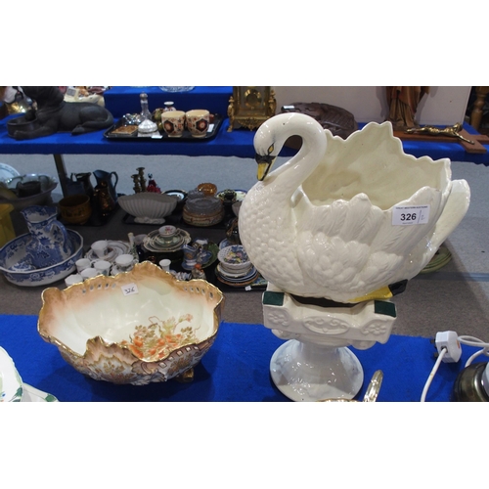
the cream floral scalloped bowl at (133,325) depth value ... 97.6 centimeters
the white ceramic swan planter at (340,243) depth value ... 73.3 centimeters
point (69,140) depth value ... 130.7 centimeters
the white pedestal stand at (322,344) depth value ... 83.5 centimeters
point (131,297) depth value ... 98.7 centimeters
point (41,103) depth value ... 133.8 centimeters
